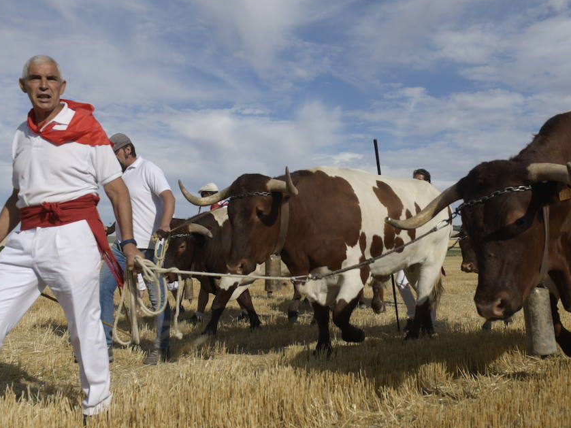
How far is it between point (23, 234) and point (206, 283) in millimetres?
5650

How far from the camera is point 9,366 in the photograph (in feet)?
20.1

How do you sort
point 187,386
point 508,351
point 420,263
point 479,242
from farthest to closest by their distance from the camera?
point 420,263, point 508,351, point 187,386, point 479,242

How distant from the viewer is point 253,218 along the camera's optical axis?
576 centimetres

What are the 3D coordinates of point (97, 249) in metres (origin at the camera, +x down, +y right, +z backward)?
(0.21, -1.11, -3.57)

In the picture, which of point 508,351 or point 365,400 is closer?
point 365,400

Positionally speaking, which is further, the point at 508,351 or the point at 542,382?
the point at 508,351

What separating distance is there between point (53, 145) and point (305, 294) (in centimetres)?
337

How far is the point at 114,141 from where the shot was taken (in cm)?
622

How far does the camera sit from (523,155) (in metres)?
4.19

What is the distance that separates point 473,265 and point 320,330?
8.38 feet

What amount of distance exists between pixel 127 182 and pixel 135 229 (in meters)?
0.50

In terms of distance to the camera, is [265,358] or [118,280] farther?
[265,358]

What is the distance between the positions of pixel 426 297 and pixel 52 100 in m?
5.13

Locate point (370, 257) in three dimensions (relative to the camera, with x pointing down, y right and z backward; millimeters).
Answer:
(485, 950, -6505)

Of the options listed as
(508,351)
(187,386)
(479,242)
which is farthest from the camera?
(508,351)

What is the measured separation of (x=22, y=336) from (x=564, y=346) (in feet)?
21.8

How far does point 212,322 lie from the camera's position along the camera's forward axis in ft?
27.1

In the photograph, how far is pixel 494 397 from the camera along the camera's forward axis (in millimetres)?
3959

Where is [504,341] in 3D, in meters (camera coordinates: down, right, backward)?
(1.37, 2.35, -6.18)

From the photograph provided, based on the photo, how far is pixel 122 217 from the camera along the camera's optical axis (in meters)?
3.69

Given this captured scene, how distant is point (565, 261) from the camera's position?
13.5ft

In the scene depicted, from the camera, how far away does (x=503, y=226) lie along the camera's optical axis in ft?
12.2
